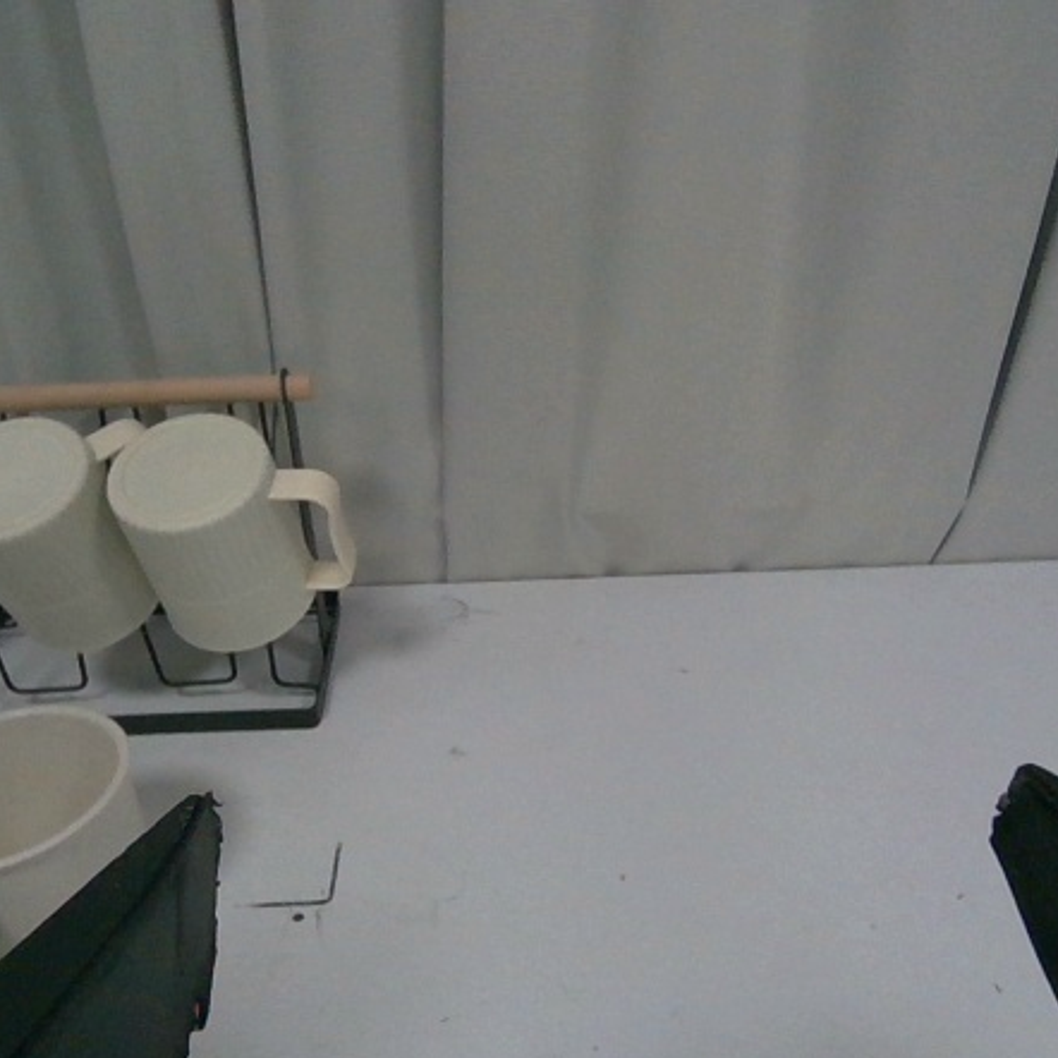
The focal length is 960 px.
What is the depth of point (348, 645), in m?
0.595
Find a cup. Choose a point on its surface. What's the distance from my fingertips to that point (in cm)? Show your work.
Where the fingertips would meet: pixel (566, 800), depth: about 10.0 cm
Cup: pixel (199, 496), depth: about 42.5 cm
Ahead = object depth - fingertip depth = 42.5 - 10.0 = 32.5 cm
Right of the fingertips: about -13.8 cm
Down from the fingertips: about -6.2 cm
Straight-line distance = sqrt(ahead^2 + right^2 + down^2) = sqrt(32.5^2 + (-13.8)^2 + (-6.2)^2) = 35.8 cm
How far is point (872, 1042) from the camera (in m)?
0.356
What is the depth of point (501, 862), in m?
0.437
